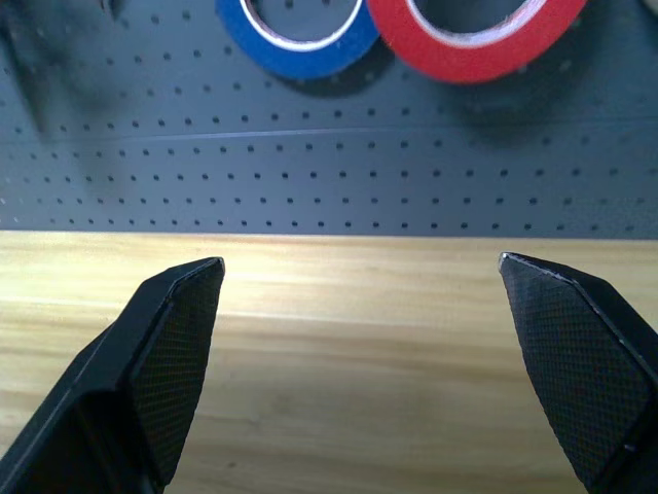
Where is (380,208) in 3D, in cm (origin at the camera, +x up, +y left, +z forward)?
(3.2, -5.0, 35.0)

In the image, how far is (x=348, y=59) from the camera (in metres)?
0.265

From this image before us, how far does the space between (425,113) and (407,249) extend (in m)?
0.104

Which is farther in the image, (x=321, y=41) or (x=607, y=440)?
(x=321, y=41)

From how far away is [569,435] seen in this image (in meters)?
0.074

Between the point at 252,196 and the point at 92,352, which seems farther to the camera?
the point at 252,196

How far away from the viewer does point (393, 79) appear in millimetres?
277

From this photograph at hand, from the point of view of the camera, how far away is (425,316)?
0.919 feet

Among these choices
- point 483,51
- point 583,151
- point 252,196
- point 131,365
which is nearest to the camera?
point 131,365

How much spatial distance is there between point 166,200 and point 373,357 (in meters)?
0.251

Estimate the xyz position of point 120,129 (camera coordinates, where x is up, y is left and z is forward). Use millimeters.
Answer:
(99, 173, 343)

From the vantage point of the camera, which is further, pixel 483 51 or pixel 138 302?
pixel 483 51

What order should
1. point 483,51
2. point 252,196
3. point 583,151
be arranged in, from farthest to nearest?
1. point 252,196
2. point 583,151
3. point 483,51

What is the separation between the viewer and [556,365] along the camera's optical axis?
0.078 meters

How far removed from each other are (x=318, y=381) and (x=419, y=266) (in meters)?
0.122

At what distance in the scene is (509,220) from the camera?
334 mm

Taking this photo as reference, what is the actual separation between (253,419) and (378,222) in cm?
19.6

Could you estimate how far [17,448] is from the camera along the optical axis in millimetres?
53

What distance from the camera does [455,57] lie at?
0.778 feet

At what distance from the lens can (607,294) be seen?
72 mm

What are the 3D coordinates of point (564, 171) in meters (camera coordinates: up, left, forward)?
(0.055, -0.180, 0.298)

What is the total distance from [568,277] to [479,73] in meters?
0.203

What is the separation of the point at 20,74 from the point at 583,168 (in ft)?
1.478
